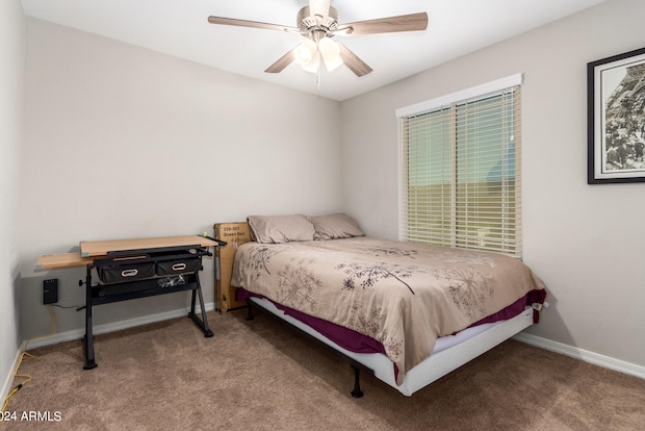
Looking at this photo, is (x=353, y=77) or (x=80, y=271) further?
(x=353, y=77)

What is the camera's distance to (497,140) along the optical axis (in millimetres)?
2748

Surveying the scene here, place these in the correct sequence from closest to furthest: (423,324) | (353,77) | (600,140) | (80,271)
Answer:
1. (423,324)
2. (600,140)
3. (80,271)
4. (353,77)

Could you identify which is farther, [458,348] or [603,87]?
[603,87]

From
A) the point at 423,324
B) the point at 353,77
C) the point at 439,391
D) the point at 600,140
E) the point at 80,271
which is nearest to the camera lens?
the point at 423,324

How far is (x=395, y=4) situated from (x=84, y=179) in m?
2.76

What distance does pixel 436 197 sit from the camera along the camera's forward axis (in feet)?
10.7

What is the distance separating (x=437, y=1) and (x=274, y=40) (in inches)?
51.8

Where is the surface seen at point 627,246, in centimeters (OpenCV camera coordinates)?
(200, 20, 207)

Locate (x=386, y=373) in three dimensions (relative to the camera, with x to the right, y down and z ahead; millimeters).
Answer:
(321, 791, 1587)

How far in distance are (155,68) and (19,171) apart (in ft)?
4.55

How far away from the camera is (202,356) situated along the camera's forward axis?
7.37 ft

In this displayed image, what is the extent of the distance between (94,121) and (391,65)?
274 centimetres

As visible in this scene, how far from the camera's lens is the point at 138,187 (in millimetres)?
2841

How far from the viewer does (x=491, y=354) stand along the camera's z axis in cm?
231

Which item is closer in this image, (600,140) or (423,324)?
(423,324)

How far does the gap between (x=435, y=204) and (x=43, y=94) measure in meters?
3.52

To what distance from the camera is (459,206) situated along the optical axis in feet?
10.0

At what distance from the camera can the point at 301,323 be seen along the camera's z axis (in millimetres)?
2238

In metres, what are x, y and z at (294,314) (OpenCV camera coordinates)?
(-0.20, 0.71, 2.26)

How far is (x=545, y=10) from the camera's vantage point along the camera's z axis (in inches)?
88.4

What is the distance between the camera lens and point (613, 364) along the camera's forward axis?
2127mm

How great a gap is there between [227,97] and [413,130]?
2039 mm
